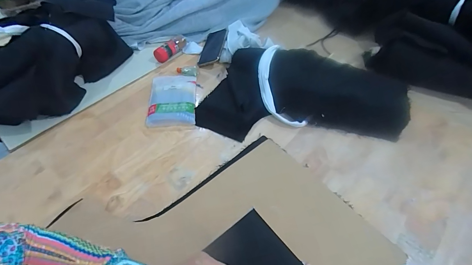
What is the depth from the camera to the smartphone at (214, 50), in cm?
75.1
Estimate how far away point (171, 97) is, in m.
0.622
